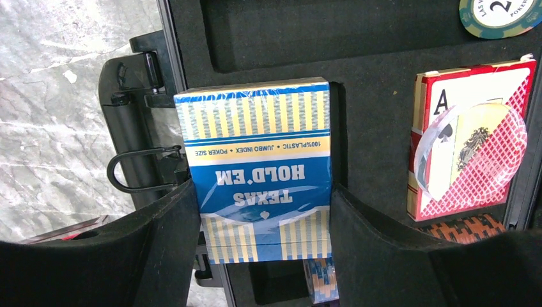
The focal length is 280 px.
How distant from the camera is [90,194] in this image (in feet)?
0.656

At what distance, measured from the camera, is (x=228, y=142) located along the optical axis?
0.121 meters

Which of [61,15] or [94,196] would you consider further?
[94,196]

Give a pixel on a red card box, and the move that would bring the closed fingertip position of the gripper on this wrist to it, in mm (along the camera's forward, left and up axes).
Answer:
[473,141], offset (4, -116, 25)

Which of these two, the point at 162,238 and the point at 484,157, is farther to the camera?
the point at 484,157

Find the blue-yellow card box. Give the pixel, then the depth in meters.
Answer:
(255,173), 0.126 meters

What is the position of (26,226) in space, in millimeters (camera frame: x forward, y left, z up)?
(201, 183, -54)

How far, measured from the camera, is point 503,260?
36 mm

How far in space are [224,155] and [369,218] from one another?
0.066 m

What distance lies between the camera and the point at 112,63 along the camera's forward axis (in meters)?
0.150

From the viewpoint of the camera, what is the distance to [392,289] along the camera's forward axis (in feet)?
0.206

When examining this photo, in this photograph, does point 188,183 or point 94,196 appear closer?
point 188,183

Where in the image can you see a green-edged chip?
(498, 13)

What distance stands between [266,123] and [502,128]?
0.443 feet

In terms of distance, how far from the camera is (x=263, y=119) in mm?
116

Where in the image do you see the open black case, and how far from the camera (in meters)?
(287, 38), 0.152 meters

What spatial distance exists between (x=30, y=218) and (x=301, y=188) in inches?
8.10

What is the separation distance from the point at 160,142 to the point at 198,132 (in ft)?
0.255

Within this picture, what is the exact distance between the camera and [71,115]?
18.0 centimetres

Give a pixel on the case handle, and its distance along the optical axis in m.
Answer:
[128,147], 0.170 m

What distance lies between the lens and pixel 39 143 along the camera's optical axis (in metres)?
0.183

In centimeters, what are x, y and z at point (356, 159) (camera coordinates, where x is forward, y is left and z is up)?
(16.0, -4.7, -0.4)
